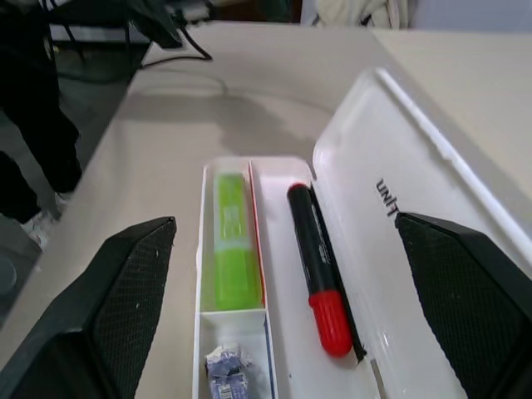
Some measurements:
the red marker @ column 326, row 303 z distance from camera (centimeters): 18
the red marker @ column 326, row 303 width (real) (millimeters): 16
